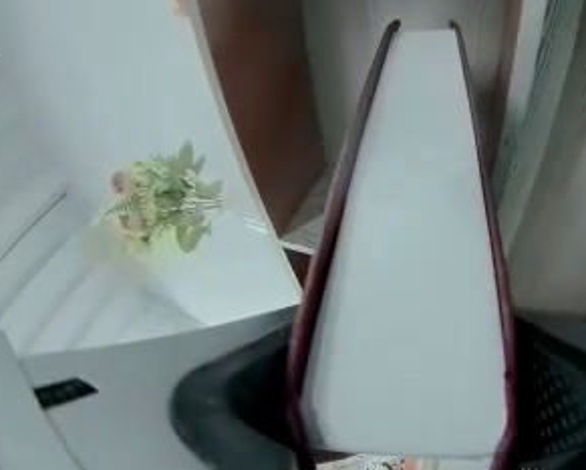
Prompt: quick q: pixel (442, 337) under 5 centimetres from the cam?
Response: Nope

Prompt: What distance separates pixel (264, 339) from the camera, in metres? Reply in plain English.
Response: The camera sees pixel (264, 339) at a depth of 0.096 metres.

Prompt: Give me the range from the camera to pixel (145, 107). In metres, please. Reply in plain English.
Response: In this image, the depth of pixel (145, 107) is roughly 0.560 metres.

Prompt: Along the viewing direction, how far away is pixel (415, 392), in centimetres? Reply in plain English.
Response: Pixel (415, 392) is at a depth of 8.0 centimetres.

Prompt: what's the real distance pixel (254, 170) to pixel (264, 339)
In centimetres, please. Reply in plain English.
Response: The straight-line distance between pixel (254, 170) and pixel (264, 339) is 22.3 centimetres.

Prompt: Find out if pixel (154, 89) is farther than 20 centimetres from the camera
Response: Yep

